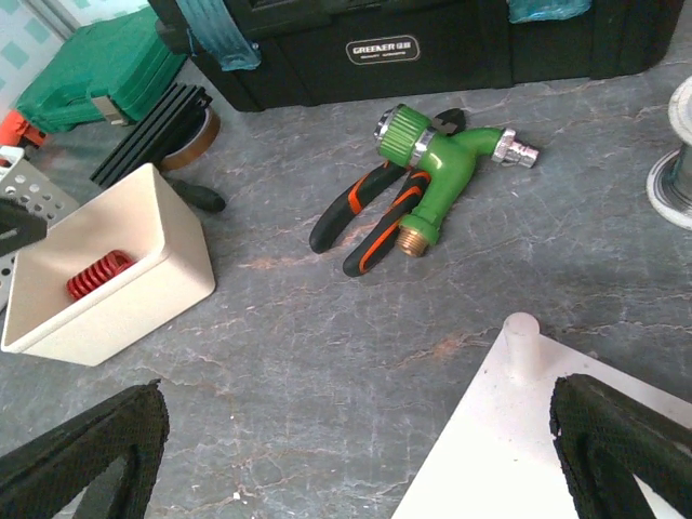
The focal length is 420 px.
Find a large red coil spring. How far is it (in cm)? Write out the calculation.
Position in the image: (116, 262)
Edges: (69, 293), (126, 254)
Apparent size = √((126 − 69)² + (293 − 254)²) = 69 px
Real size ≈ 5.8 cm
Distance from the camera = focal length × real size ÷ apparent size = 420 × 5.8 ÷ 69 = 35.3 cm
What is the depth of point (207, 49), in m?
0.36
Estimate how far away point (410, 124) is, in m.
0.28
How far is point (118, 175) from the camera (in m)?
0.43
